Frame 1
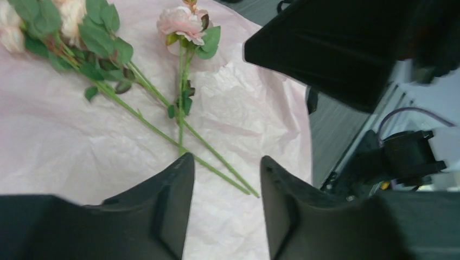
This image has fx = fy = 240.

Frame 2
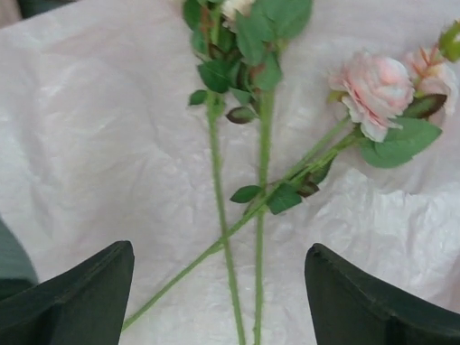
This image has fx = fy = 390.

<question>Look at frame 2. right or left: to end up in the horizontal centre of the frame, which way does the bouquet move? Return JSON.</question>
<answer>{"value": "left"}</answer>
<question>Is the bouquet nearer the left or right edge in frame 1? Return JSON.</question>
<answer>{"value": "left"}</answer>
